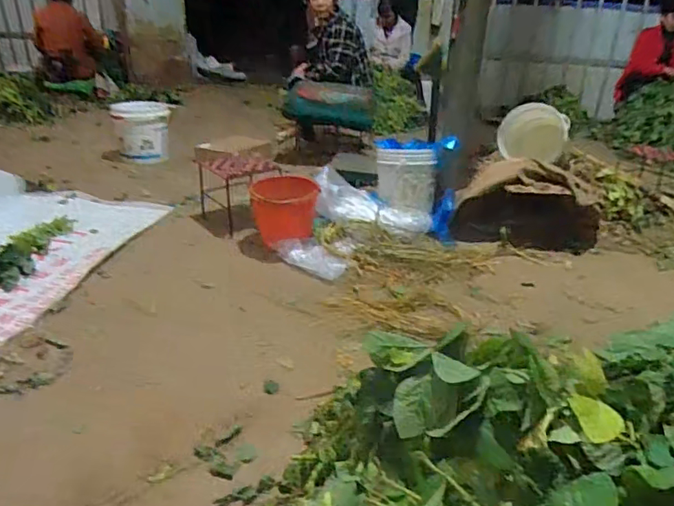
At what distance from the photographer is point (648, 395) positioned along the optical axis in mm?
649

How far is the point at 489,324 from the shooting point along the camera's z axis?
56.14 inches

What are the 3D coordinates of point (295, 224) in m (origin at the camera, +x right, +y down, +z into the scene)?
(-0.140, -0.097, 1.723)

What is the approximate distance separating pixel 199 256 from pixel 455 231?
884mm

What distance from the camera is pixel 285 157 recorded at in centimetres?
274.3

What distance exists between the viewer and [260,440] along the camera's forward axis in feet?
3.40

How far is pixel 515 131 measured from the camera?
1.93m

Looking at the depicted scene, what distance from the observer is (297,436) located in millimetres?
1047

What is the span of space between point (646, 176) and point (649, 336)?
4.533 ft

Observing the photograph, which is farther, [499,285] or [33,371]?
[499,285]

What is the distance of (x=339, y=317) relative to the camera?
4.666ft

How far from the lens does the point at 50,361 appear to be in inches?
47.60

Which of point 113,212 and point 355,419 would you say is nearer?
point 355,419

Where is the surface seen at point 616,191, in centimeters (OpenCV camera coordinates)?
(106.2, -23.4, 194.2)

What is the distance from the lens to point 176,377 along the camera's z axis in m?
1.18

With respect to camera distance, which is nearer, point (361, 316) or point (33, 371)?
point (33, 371)

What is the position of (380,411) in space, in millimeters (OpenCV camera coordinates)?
(65, 237, 765)

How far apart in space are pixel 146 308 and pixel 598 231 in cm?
158.1

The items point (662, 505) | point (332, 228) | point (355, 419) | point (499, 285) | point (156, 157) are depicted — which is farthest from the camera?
point (156, 157)

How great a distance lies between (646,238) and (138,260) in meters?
1.77

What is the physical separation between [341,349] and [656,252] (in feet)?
3.97

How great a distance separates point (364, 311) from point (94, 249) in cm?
98.7

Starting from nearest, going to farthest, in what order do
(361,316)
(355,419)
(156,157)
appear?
(355,419), (361,316), (156,157)
